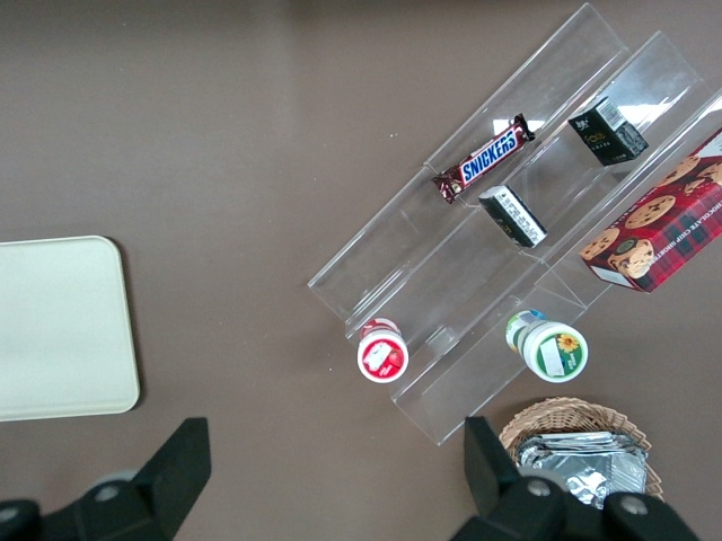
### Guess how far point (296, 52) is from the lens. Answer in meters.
0.595

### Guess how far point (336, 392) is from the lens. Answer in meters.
0.642

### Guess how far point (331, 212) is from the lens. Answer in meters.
0.618

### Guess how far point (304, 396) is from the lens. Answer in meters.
0.643

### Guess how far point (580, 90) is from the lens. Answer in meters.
0.572

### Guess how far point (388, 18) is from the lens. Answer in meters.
0.589

